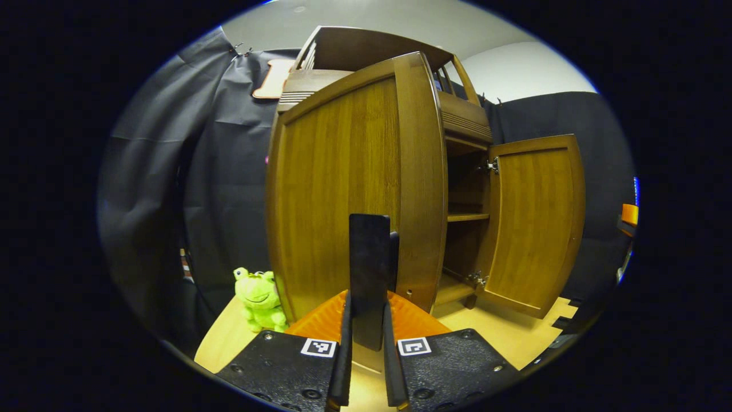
Along the camera's viewing axis, the green plush frog at (258, 294) is 13 inches out.
The camera sees the spot at pixel (370, 201) at a depth of 6 inches.
Looking through the camera, the spot at pixel (412, 222) is about 5 inches away.
The actual distance between the spot at pixel (370, 201) and the green plush frog at (258, 294) is close to 15 inches.
The straight-line distance between the spot at pixel (392, 143) and the spot at pixel (361, 71) is 5 inches.
Along the camera's viewing axis, the spot at pixel (483, 152) is 16 inches out.
In camera coordinates, the spot at pixel (413, 323) has a depth of 3 inches.
The spot at pixel (430, 98) appears at a camera distance of 4 inches.
